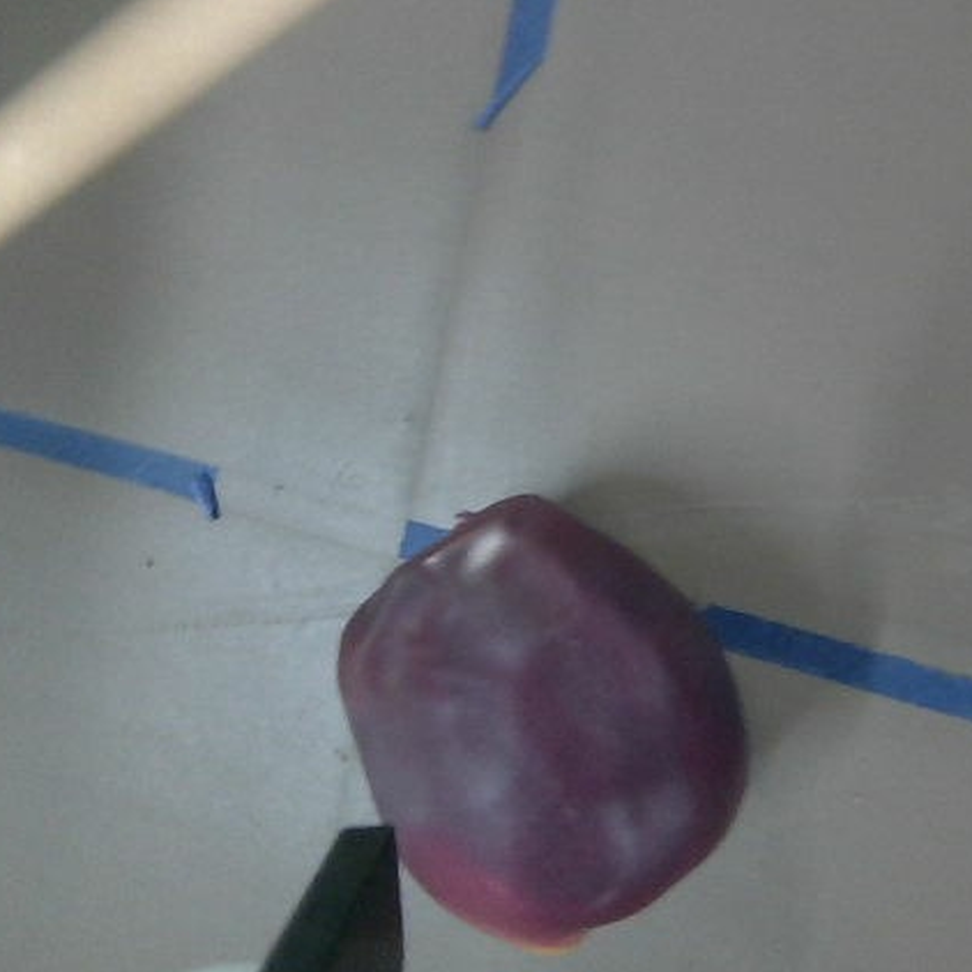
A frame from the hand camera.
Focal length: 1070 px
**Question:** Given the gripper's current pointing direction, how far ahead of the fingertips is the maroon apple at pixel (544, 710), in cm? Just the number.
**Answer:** 5.0

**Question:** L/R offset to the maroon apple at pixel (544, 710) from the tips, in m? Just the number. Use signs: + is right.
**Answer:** -0.030

